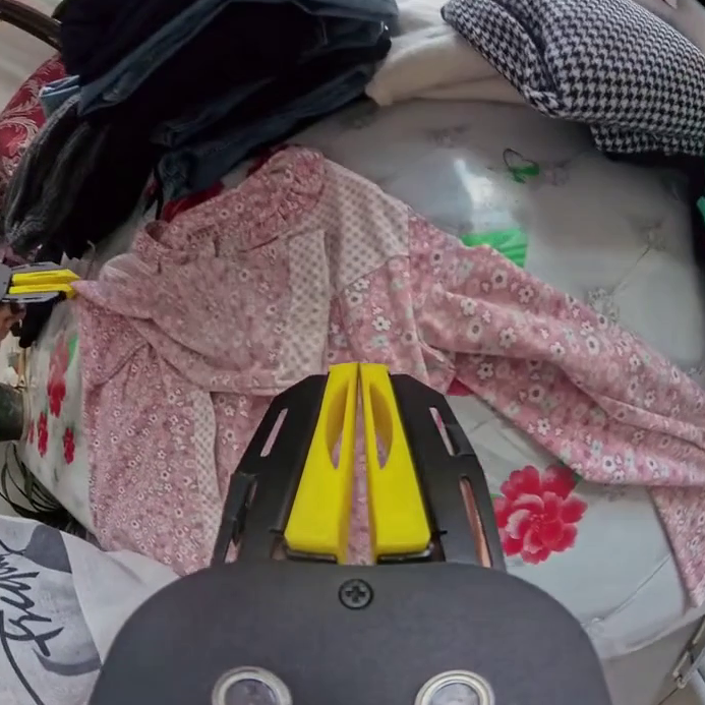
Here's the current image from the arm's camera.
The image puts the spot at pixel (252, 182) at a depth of 0.34 metres.
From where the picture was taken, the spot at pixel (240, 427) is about 0.29 metres away.
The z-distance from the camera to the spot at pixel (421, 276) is 0.25 metres.
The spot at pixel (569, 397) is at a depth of 0.20 metres.
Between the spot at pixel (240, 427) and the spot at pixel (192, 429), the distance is 0.08 metres.
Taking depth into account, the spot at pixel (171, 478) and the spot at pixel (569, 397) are 0.46 metres apart.
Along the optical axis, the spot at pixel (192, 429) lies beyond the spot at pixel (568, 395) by 0.11 metres.
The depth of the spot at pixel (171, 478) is 0.31 metres.
